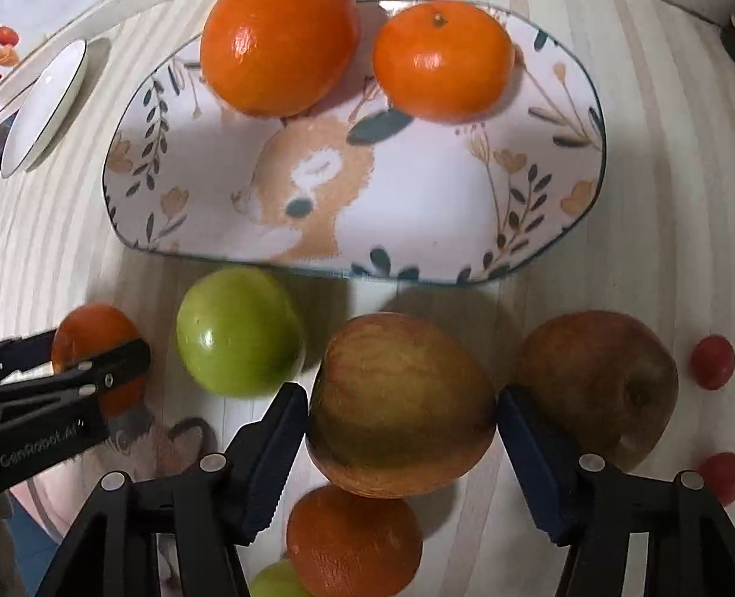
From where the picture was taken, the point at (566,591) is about 38 mm away.
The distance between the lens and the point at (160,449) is 179 mm.
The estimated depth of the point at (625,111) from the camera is 147 mm.
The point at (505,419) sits 98 mm from the camera.
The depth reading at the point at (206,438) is 173 mm.
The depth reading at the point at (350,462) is 99 mm.
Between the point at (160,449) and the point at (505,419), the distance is 189 mm.
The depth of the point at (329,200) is 165 mm.
